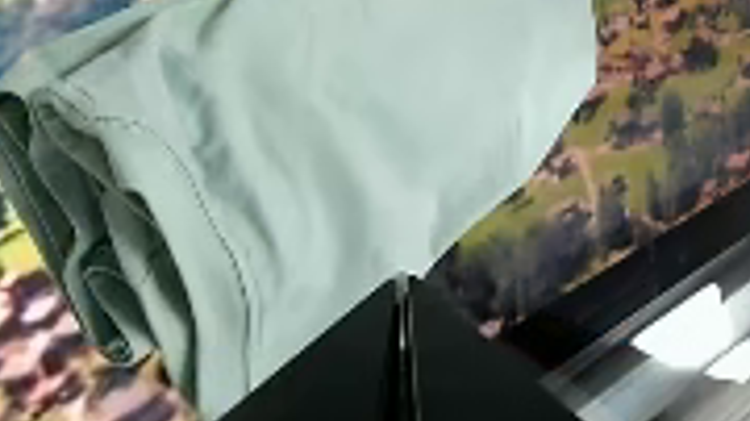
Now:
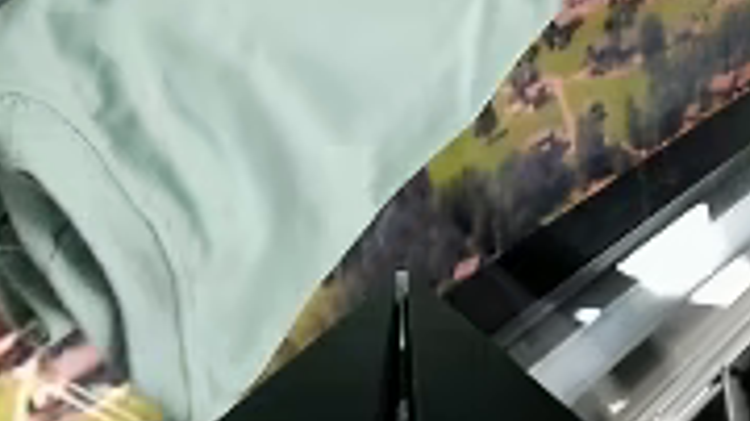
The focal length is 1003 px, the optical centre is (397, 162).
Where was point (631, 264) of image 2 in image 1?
[643, 339]
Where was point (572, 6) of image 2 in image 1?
[598, 82]
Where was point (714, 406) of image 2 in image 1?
out of view
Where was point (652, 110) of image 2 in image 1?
[671, 185]
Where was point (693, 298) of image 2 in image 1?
[709, 372]
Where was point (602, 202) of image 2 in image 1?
[622, 272]
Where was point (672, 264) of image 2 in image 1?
[690, 337]
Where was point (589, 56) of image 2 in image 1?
[611, 130]
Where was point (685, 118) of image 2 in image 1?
[702, 194]
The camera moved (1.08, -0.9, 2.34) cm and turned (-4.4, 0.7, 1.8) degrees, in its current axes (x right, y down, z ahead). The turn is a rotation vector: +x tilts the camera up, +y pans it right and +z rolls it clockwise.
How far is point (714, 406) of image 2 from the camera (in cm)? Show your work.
In image 1: out of view, so can't triangulate
Depth ~ 73.3 cm
